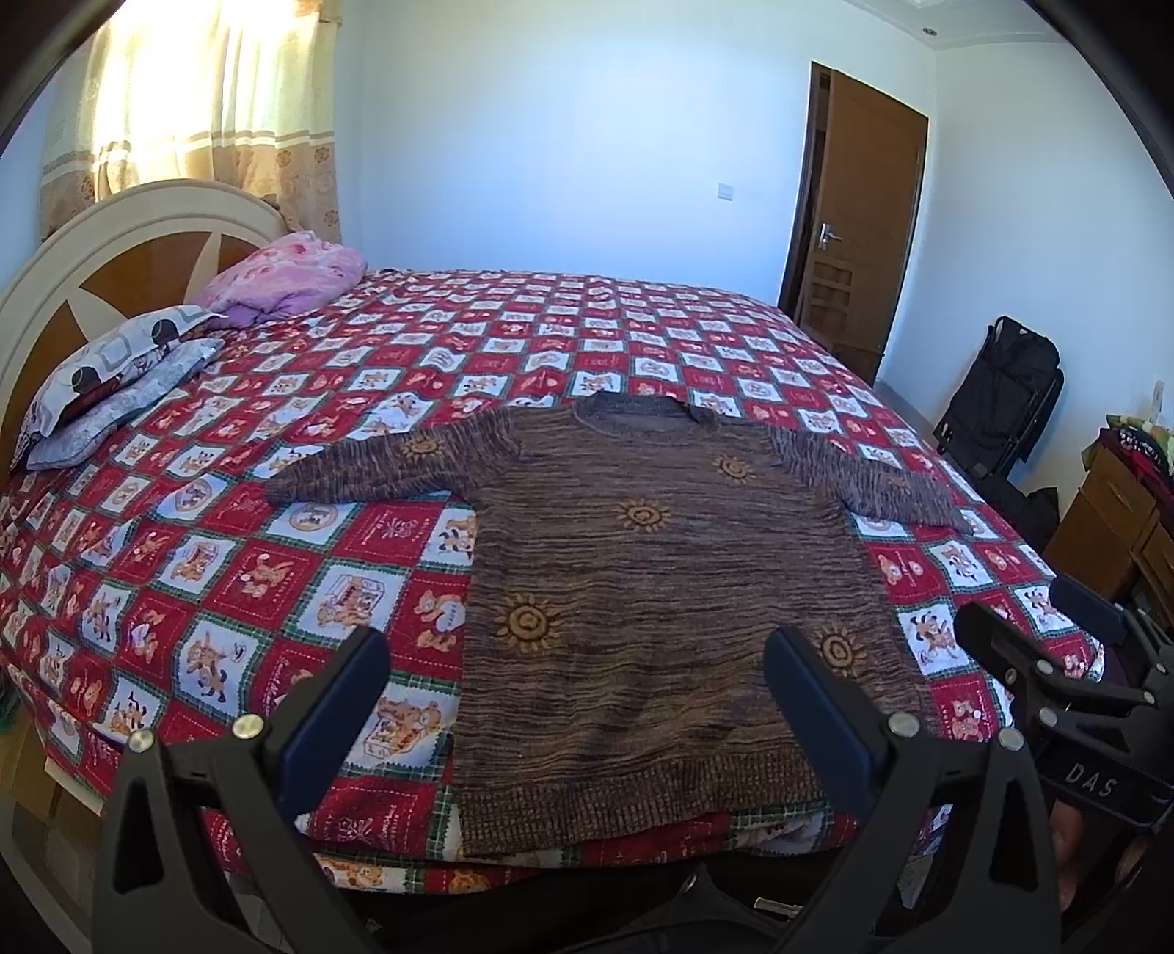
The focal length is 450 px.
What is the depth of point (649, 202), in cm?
201.9
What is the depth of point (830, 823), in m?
0.22
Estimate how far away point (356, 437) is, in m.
0.52
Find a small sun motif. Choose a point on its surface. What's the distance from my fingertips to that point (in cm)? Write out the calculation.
Where the fingertips would meet: at (573, 616), depth ≈ 13.1 cm
Small sun motif: at (637, 514), depth ≈ 43.4 cm
Forward = object depth − fingertip depth = 43.4 − 13.1 = 30.3 cm
Right of the fingertips ≈ 6.2 cm
Down from the fingertips ≈ -2.0 cm
Distance = √(forward² + right² + down²) = √(30.3² + 6.2² + (-2.0)²) = 31.0 cm
